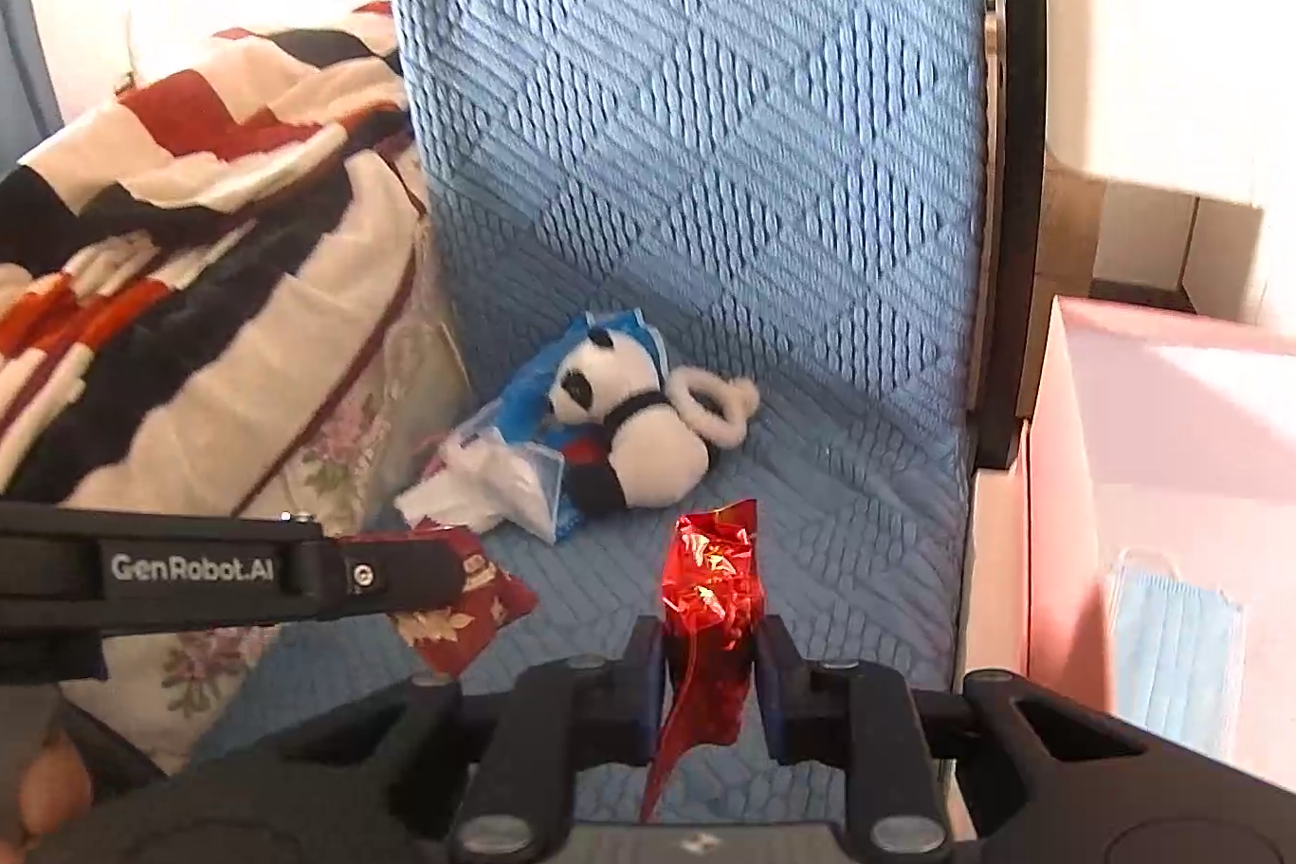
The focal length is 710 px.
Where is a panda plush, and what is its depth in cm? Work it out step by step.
Location: (663, 439)
Endpoints: (550, 404), (711, 464)
Span in the image = sqrt((711 - 550)**2 + (464 - 404)**2) = 172 px
True span ~ 9.9 cm
Depth = focal length * true span / span in the image = 710 * 9.9 / 172 = 40.9 cm
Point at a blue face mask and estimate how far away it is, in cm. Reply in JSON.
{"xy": [1178, 636], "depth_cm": 29.1}
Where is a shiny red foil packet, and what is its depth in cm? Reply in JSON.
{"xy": [710, 580], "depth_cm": 13.8}
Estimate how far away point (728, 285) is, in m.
0.430
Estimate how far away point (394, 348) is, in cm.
42.9
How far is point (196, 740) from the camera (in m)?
0.307
